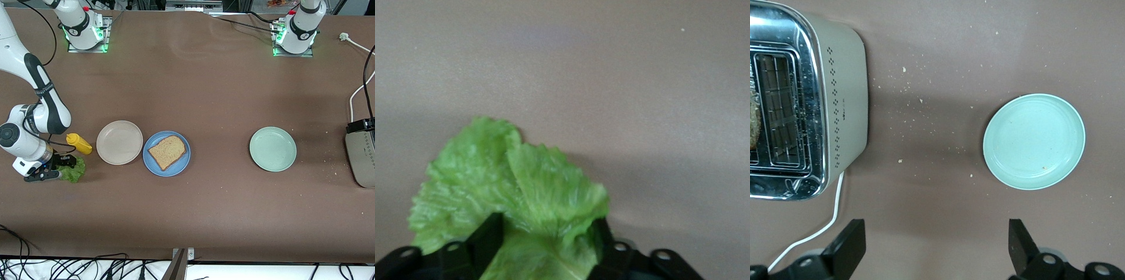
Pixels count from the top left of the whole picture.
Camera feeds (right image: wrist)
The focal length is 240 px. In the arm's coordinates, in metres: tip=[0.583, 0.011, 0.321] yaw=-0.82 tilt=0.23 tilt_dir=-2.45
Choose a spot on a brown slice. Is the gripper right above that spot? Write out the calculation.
Brown slice: at (753, 122)
Spot straight below the gripper: (949, 111)
Gap right in the picture ≈ -0.235 m
Gap up in the picture ≈ 0.035 m (measured parallel to the ground, though from here the point appears below the landing spot)
Picture right, in the arm's axes = (cos(yaw), sin(yaw)) = (cos(-0.82), sin(-0.82)) = (0.682, -0.731)
Picture up, in the arm's axes = (-sin(yaw), cos(yaw)) = (0.731, 0.682)
Move = gap right × picture right + gap up × picture up = -0.235 × (0.682, -0.731) + 0.035 × (0.731, 0.682) = (-0.135, 0.196) m
Goal = tip + move = (0.583, 0.011) + (-0.135, 0.196) = (0.448, 0.207) m
Length of the move = √((-0.135)² + 0.196²) = 0.238 m
Lined up (within 0.02 m)? 0.238 ≥ 0.02, so no
